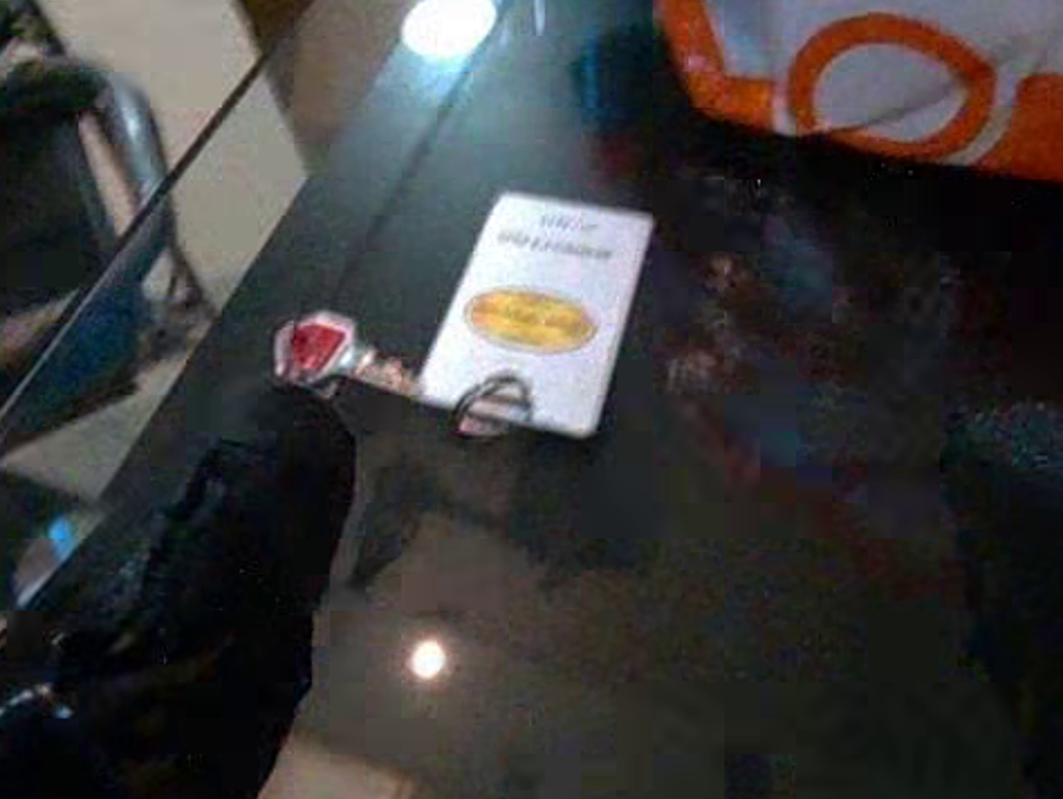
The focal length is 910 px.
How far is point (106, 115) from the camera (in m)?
0.56
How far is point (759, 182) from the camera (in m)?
0.29
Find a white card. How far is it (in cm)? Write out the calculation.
Location: (539, 313)
Edges: (457, 286), (621, 331)
Apparent span = √((621 − 457)² + (331 − 286)²) = 170 px
Actual span ≈ 5.1 cm
Distance = focal length × actual span / apparent span = 910 × 5.1 / 170 = 27.3 cm
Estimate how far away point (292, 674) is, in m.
0.08
